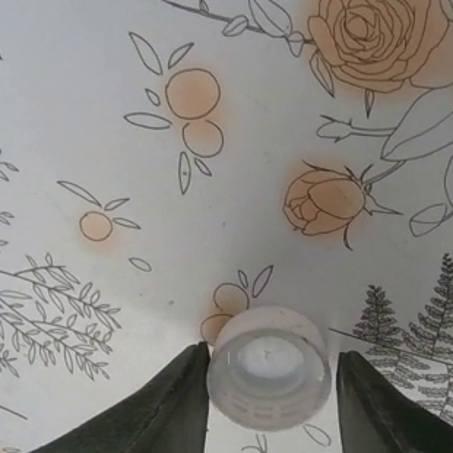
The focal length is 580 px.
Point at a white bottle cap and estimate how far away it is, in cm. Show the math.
Position in the image: (268, 371)
Opposite edges: (269, 307), (269, 430)
Size in pixels = 430 − 307 = 123 px
True size ≈ 3.0 cm
Distance = focal length × true size / size in pixels = 580 × 3.0 / 123 = 14.1 cm
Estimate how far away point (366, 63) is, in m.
0.12
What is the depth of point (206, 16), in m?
0.12
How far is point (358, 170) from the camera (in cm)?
13.4
